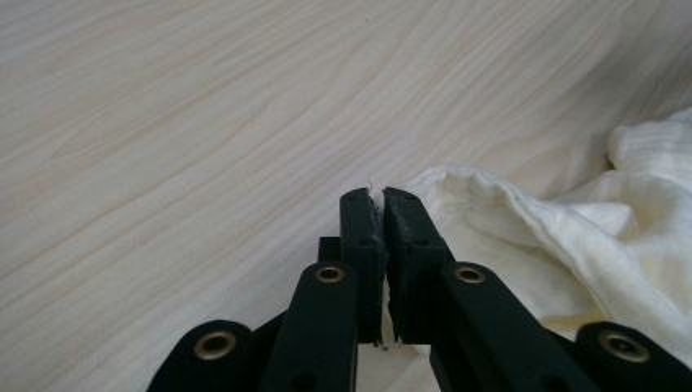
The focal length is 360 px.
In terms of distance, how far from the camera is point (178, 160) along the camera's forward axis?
18.2 centimetres

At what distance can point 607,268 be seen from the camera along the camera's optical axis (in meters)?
0.127

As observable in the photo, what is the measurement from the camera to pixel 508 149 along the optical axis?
7.37 inches

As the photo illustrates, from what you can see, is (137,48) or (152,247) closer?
(152,247)

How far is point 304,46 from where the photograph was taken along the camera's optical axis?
0.229 m

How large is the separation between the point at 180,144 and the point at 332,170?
0.082 meters

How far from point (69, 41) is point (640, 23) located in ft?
1.266

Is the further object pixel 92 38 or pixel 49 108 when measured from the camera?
pixel 92 38

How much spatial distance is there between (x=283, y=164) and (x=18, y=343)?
0.419ft

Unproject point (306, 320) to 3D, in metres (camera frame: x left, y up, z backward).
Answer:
(0.007, -0.021, -0.060)

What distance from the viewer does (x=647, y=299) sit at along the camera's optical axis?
4.58 inches

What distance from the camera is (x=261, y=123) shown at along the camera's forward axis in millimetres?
195

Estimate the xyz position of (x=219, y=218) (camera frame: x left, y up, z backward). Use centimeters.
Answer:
(5.9, -1.0, -16.5)

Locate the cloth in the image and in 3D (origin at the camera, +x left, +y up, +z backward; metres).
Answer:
(570, 237), at (-0.087, -0.016, -0.137)

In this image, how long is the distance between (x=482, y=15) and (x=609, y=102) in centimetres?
10.2

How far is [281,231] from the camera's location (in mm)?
162

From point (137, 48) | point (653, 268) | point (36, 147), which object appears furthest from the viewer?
point (137, 48)

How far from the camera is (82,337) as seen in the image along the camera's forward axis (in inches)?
5.42
